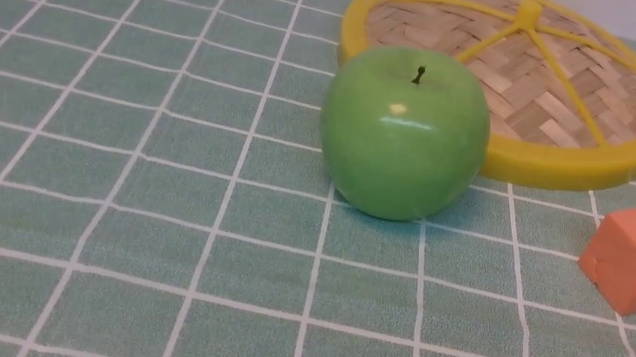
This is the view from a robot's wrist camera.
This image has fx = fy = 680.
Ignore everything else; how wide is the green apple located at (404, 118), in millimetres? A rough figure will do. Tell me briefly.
It's about 73 mm across.
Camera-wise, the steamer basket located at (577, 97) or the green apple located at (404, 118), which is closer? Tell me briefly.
I'd say the green apple.
